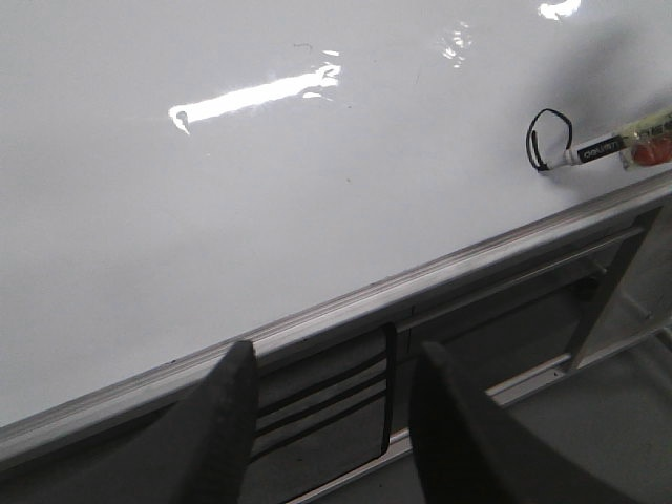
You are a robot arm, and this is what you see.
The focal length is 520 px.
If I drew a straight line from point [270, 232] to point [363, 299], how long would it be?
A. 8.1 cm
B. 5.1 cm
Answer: A. 8.1 cm
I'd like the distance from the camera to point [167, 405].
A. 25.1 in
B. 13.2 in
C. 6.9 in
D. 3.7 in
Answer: B. 13.2 in
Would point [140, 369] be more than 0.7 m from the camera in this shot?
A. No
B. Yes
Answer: A. No
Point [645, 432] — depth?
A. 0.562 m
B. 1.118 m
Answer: B. 1.118 m
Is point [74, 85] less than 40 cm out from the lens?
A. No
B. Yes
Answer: B. Yes
